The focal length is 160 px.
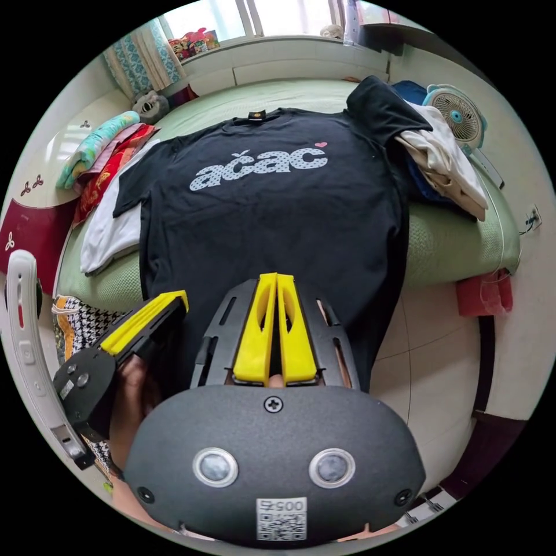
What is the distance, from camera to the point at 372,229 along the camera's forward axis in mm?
223

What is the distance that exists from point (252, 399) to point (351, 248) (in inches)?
9.00

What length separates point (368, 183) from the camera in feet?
0.810

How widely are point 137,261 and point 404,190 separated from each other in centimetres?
56.9

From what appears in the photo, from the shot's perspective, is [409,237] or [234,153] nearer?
[409,237]

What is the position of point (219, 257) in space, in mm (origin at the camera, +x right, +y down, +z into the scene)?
(-100, -42, 258)

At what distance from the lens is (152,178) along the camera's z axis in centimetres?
31.4

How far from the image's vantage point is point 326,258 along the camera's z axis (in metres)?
0.225

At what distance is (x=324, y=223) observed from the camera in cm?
24.1

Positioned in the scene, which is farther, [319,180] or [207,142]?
[207,142]

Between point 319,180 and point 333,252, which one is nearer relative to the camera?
point 333,252

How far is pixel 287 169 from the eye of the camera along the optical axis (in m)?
0.295

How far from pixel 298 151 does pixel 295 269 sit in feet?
0.970

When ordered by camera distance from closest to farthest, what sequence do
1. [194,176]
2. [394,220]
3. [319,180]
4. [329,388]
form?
[329,388] → [394,220] → [319,180] → [194,176]

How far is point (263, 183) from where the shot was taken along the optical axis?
0.287m

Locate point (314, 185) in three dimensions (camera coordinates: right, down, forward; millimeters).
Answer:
(65, -179, 266)

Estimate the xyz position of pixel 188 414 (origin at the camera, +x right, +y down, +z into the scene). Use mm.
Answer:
(-31, 45, 39)

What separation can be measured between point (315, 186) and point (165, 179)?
397 millimetres

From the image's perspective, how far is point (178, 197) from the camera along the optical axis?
0.313 meters

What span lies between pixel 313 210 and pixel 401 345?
2.409ft

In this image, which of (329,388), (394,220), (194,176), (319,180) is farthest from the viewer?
(194,176)

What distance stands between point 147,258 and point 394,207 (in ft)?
1.621

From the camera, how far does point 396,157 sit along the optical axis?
0.666ft
